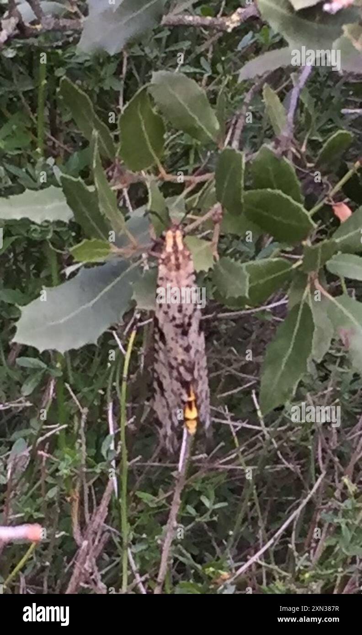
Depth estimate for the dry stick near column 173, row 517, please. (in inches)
about 13.0 in
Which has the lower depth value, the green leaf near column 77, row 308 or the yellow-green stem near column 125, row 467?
the green leaf
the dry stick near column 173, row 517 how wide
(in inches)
about 0.1 in
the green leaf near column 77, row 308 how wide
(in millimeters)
about 18 mm
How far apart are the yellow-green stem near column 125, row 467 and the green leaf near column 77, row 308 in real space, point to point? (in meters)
about 0.069 m
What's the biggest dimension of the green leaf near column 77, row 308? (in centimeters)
about 3.9 cm
